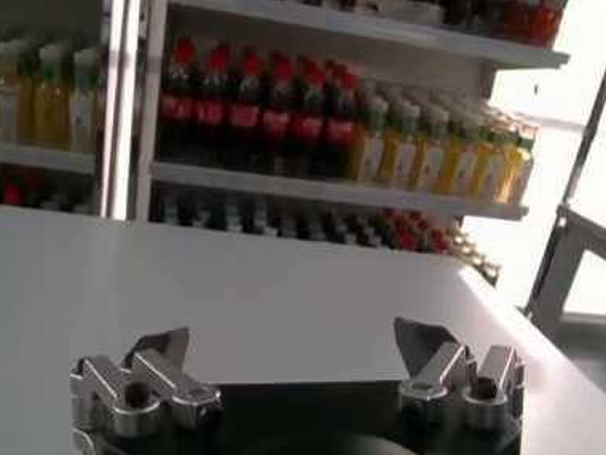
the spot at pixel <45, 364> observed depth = 14 inches
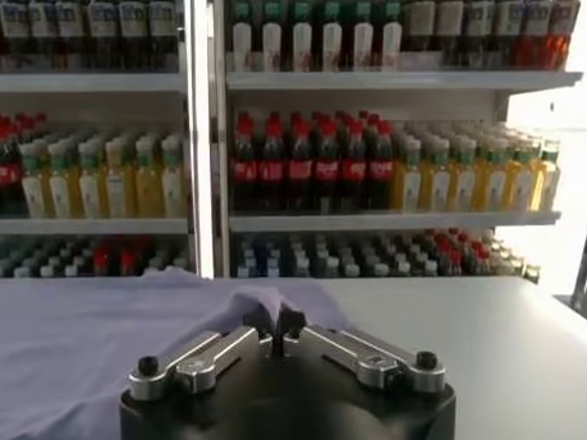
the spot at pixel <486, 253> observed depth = 47 inches
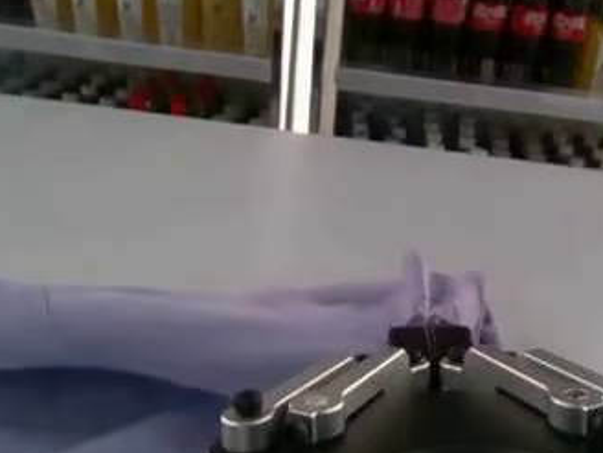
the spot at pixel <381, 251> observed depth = 16 inches
